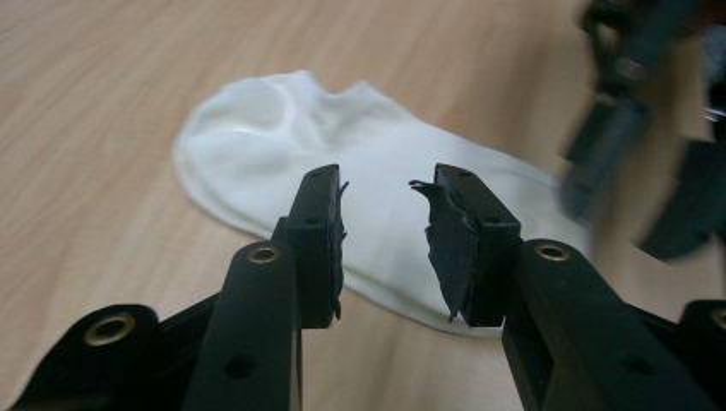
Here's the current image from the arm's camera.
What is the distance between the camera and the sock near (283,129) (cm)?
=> 19.3 cm.
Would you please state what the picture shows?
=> The picture shows a white sock lying on a light wood-grain surface, with the dark jaws of a gripper in the foreground.
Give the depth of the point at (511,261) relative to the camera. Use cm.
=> 6.9 cm.
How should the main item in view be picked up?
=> Pinch a fold of the fabric gently between the jaws and lift it slowly.
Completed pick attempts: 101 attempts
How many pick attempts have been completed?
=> 101 attempts.
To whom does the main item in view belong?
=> The photo cannot tell.
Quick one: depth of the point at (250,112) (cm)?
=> 19.7 cm.
